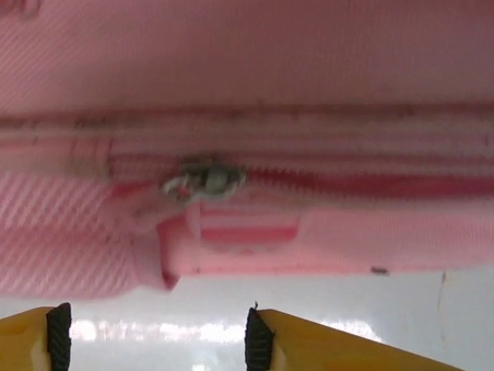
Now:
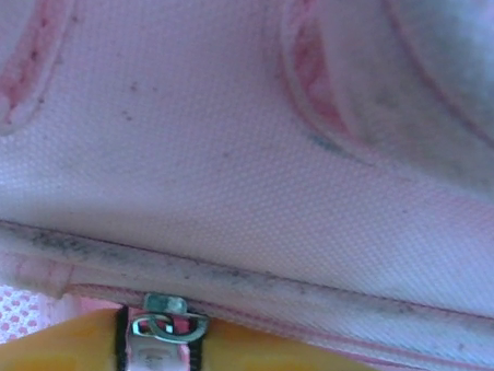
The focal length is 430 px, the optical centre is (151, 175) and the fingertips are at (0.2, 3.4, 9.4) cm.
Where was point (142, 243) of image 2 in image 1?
[153, 101]
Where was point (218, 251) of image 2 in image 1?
[212, 92]
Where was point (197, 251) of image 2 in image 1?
[196, 97]
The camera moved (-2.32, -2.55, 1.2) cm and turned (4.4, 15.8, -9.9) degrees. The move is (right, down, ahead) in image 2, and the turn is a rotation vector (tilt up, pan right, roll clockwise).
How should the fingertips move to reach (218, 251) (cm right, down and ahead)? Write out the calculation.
In image 1: (212, 92)
Lens distortion: small
Without the rotation = (212, 92) rotated by (-4.4, -15.8, 9.9) degrees = (104, 127)
Disparity in y = 127 − 251 = -124 px
Pixels from centre = 127 − 175 = -48 px
Depth = (focal length × move down − pixels from centre × move ahead) / disparity = (430 × (-2.55) − (-48) × 1.2) / (-124) = (-1096.5 − (-57.6)) / (-124) = -1038.9 / (-124) = 8.4 cm
Right of the camera = (x − centre x) × depth / focal length = (218 − 151) × 8.4 / 430 = 1.3 cm
Down from the camera = (y − centre y) × depth / focal length = (251 − 175) × 8.4 / 430 = 1.5 cm
From the fingertips = (right, down, depth) − fingertips = (1.3, 1.5, 8.4) − (0.2, 3.4, 9.4) = (1.1, -1.9, -1.0) cm
Between the fingers? no
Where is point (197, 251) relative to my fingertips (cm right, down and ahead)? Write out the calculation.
In image 1: (196, 97)
Lens distortion: small
Without the rotation = (196, 97) rotated by (-4.4, -15.8, 9.9) degrees = (87, 129)
Disparity in y = 129 − 251 = -122 px
Pixels from centre = 129 − 175 = -46 px
Depth = (focal length × move down − pixels from centre × move ahead) / disparity = (430 × (-2.55) − (-46) × 1.2) / (-122) = (-1096.5 − (-55.2)) / (-122) = -1041.3 / (-122) = 8.5 cm
Right of the camera = (x − centre x) × depth / focal length = (197 − 151) × 8.5 / 430 = 0.9 cm
Down from the camera = (y − centre y) × depth / focal length = (251 − 175) × 8.5 / 430 = 1.5 cm
From the fingertips = (right, down, depth) − fingertips = (0.9, 1.5, 8.5) − (0.2, 3.4, 9.4) = (0.7, -1.9, -0.9) cm
Between the fingers? no
